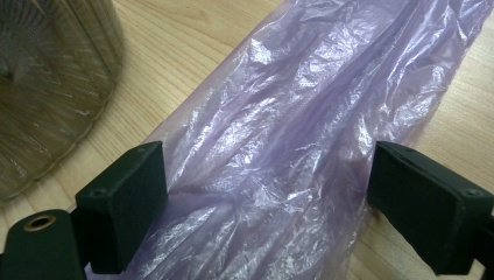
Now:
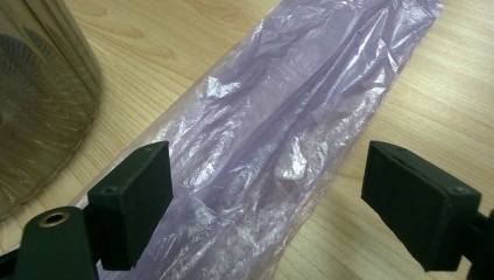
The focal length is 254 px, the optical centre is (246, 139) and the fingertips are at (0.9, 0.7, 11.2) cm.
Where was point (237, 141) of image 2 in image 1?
[290, 115]
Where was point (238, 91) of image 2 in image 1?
[286, 58]
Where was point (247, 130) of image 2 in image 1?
[301, 103]
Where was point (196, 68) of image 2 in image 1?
[233, 32]
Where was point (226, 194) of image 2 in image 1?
[291, 175]
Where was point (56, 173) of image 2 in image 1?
[74, 146]
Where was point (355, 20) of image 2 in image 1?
out of view
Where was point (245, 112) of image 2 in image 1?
[297, 83]
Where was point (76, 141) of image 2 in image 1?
[97, 109]
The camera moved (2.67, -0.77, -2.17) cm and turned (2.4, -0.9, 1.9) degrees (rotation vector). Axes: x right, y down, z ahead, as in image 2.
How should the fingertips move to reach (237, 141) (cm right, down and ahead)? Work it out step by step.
In image 1: (290, 115)
Lens distortion: small
With the camera's turn undone = (290, 115) rotated by (-2.4, 0.9, -1.9) degrees = (293, 124)
Parallax in x = 293 − 237 = 56 px
Pixels from centre = 293 − 246 = 47 px
Depth = (focal length × move right − pixels from centre × move ahead) / parallax = (254 × 2.67 − 47 × (-2.17)) / 56 = (678.18 − (-101.99)) / 56 = 780.17 / 56 = 13.9 cm
Right of the camera = (x − centre x) × depth / focal length = (237 − 246) × 13.9 / 254 = -0.5 cm
Down from the camera = (y − centre y) × depth / focal length = (141 − 139) × 13.9 / 254 = 0.1 cm
Offset = (right, down, depth) − fingertips = (-0.5, 0.1, 13.9) − (0.9, 0.7, 11.2) = (-1.4, -0.6, 2.7) cm
Between the fingers? no
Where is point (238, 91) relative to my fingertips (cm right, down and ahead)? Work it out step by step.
In image 1: (286, 58)
Lens distortion: small
With the camera's turn undone = (286, 58) rotated by (-2.4, 0.9, -1.9) degrees = (287, 68)
Parallax in x = 287 − 238 = 49 px
Pixels from centre = 287 − 246 = 41 px
Depth = (focal length × move right − pixels from centre × move ahead) / parallax = (254 × 2.67 − 41 × (-2.17)) / 49 = (678.18 − (-88.97)) / 49 = 767.15 / 49 = 15.7 cm
Right of the camera = (x − centre x) × depth / focal length = (238 − 246) × 15.7 / 254 = -0.5 cm
Down from the camera = (y − centre y) × depth / focal length = (91 − 139) × 15.7 / 254 = -3.0 cm
Offset = (right, down, depth) − fingertips = (-0.5, -3.0, 15.7) − (0.9, 0.7, 11.2) = (-1.4, -3.7, 4.5) cm
Between the fingers? no
